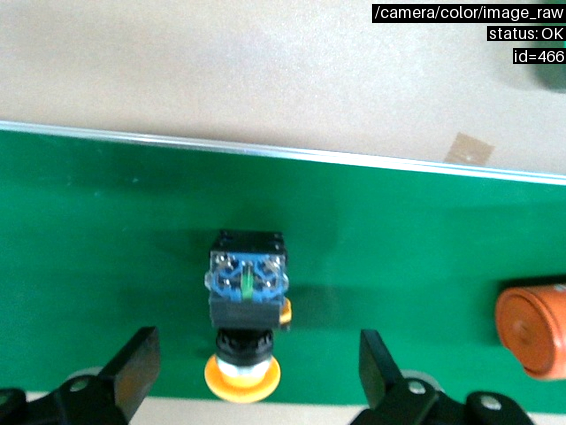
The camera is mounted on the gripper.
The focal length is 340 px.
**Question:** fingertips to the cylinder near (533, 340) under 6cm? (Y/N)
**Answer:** N.

